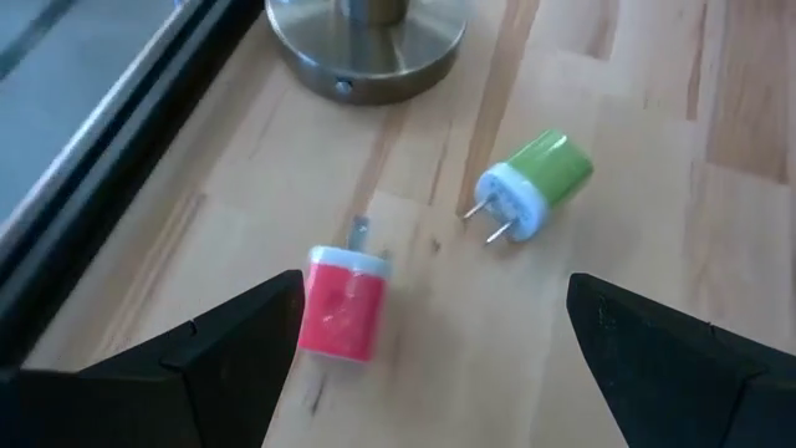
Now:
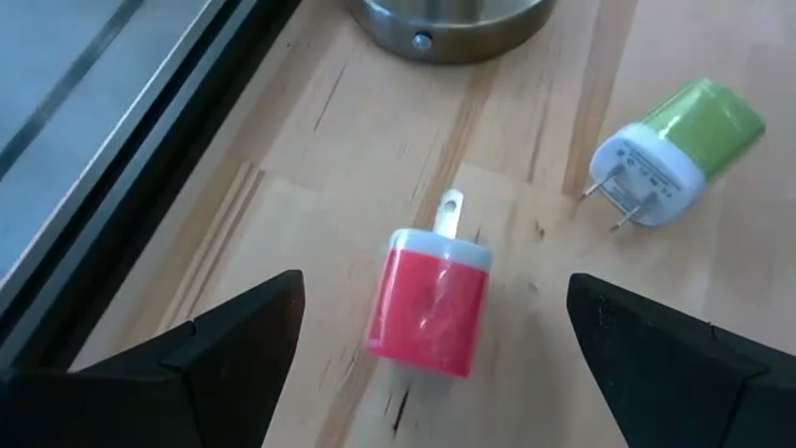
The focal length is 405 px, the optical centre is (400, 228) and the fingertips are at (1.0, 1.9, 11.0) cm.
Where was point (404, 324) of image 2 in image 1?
[318, 322]
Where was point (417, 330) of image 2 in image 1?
[326, 326]
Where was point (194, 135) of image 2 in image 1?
[137, 166]
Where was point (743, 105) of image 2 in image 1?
[577, 151]
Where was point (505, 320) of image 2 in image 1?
[408, 317]
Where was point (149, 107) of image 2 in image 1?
[98, 137]
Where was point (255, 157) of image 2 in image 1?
[196, 182]
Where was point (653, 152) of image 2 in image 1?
[513, 186]
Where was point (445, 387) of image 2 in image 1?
[358, 374]
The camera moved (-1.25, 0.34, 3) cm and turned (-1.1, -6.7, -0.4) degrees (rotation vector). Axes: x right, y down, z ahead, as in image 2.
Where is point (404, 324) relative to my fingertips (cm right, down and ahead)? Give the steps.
In image 1: (318, 322)
Lens distortion: small
Without the rotation = (318, 322) rotated by (1.1, 6.7, 0.4) degrees = (366, 312)
Shift in x = 366 - 404 = -38 px
Pixels from centre = 366 - 400 = -34 px
Depth = (focal length * move right - pixels from centre * move ahead) / shift = (405 * (-1.25) - (-34) * 3) / (-38) = (-506.25 - (-102)) / (-38) = -404.25 / (-38) = 10.6 cm
Right of the camera = (x - centre x) * depth / focal length = (404 - 400) * 10.6 / 405 = 0.1 cm
Down from the camera = (y - centre y) * depth / focal length = (324 - 228) * 10.6 / 405 = 2.5 cm
From the fingertips = (right, down, depth) - fingertips = (0.1, 2.5, 10.6) - (1.0, 1.9, 11.0) = (-0.9, 0.6, -0.4) cm
Would the fingertips close on that exact spot? yes
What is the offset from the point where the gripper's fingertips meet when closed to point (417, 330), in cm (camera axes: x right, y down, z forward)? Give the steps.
In image 1: (326, 326)
Lens distortion: small
Without the rotation = (326, 326) rotated by (1.1, 6.7, 0.4) degrees = (374, 316)
Shift in x = 374 - 417 = -43 px
Pixels from centre = 374 - 400 = -26 px
Depth = (focal length * move right - pixels from centre * move ahead) / shift = (405 * (-1.25) - (-26) * 3) / (-43) = (-506.25 - (-78)) / (-43) = -428.25 / (-43) = 10.0 cm
Right of the camera = (x - centre x) * depth / focal length = (417 - 400) * 10.0 / 405 = 0.4 cm
Down from the camera = (y - centre y) * depth / focal length = (330 - 228) * 10.0 / 405 = 2.5 cm
From the fingertips = (right, down, depth) - fingertips = (0.4, 2.5, 10.0) - (1.0, 1.9, 11.0) = (-0.6, 0.6, -1.0) cm
Would the fingertips close on that exact spot? yes
